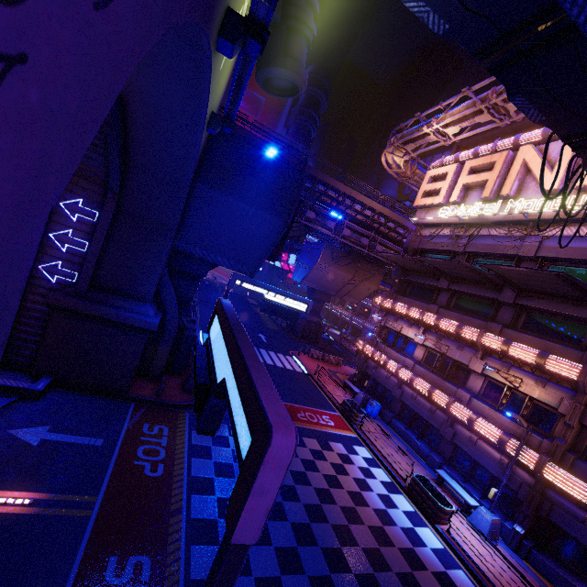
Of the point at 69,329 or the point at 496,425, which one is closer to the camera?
the point at 69,329

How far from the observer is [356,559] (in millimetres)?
10477

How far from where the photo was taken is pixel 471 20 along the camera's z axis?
703 centimetres

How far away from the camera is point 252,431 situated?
2682 millimetres

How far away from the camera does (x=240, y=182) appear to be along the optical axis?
14242 millimetres

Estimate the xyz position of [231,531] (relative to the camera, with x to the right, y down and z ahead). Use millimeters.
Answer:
(-508, 1951, 2406)

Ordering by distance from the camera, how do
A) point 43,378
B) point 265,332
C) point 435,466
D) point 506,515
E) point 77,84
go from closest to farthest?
point 77,84, point 43,378, point 506,515, point 435,466, point 265,332

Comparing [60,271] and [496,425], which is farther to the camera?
[496,425]

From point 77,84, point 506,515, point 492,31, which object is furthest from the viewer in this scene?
point 506,515

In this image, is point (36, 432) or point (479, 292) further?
point (479, 292)

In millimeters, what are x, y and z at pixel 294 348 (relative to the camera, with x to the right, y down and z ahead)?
(169, 6812, 36031)

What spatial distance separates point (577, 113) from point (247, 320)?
37016mm

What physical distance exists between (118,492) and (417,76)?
9056 centimetres

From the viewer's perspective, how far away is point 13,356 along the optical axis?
1285 centimetres

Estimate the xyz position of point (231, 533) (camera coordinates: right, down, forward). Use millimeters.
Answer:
(-507, 1965, 2404)

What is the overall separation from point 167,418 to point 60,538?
636cm

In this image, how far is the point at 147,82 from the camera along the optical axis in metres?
8.13

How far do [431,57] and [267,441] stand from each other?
9067cm

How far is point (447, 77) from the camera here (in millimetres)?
69812

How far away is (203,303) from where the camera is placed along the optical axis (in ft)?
135

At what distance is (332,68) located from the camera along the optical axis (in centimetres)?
6781

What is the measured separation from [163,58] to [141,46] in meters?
5.95

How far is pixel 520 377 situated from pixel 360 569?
12837 mm
